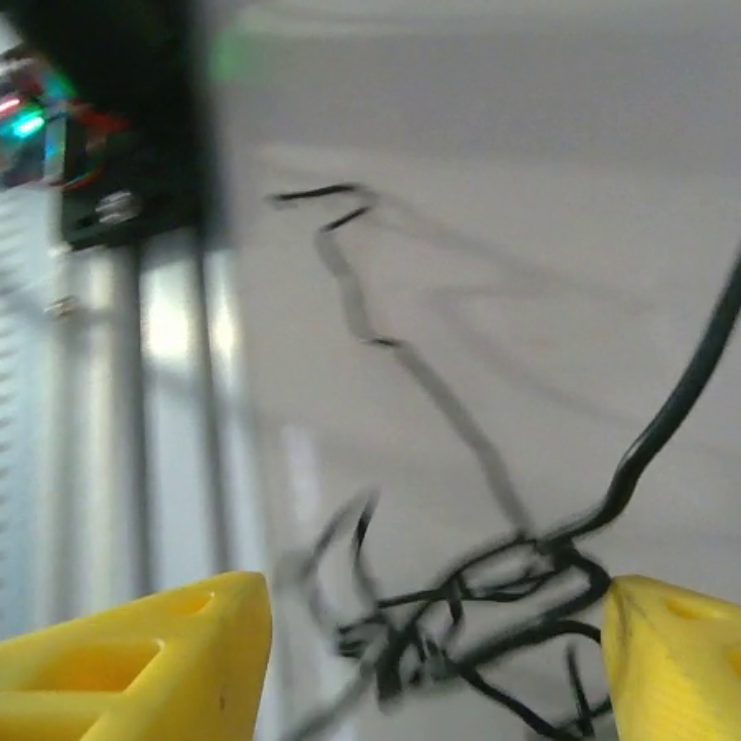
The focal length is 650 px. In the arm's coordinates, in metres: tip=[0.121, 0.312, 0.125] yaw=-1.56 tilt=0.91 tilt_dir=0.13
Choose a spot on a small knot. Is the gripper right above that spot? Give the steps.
Small knot: pixel (459, 603)
Where the gripper would land: (493, 638)
Gap right in the image ≈ -0.011 m
Gap up in the image ≈ 0.010 m
Image right, in the arm's axes = (cos(yaw), sin(yaw)) = (cos(-1.56), sin(-1.56)) = (0.011, -1.000)
Image up, in the arm's axes = (-sin(yaw), cos(yaw)) = (1.000, 0.011)
Move = gap right × image right + gap up × image up = -0.011 × (0.011, -1.000) + 0.010 × (1.000, 0.011) = (0.010, 0.011) m
Goal = tip + move = (0.121, 0.312) + (0.010, 0.011) = (0.131, 0.323) m
Length of the move = √(0.010² + 0.011²) = 0.015 m
Lined up (within 0.02 m)? 0.015 < 0.02, so yes
